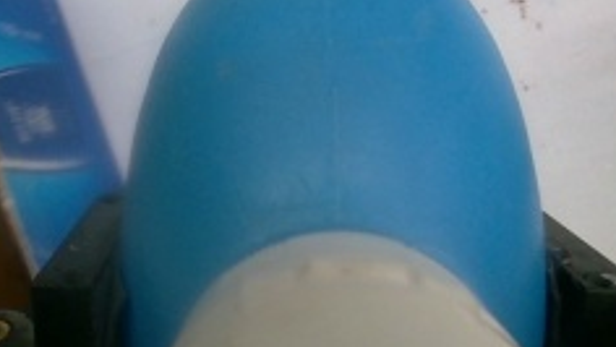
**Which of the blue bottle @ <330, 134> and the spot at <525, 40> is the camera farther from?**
the spot at <525, 40>

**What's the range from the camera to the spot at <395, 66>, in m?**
0.080 m

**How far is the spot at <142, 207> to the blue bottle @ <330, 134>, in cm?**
2.9 cm

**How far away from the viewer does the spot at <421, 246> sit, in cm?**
7.2 cm

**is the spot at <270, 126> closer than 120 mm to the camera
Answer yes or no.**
yes

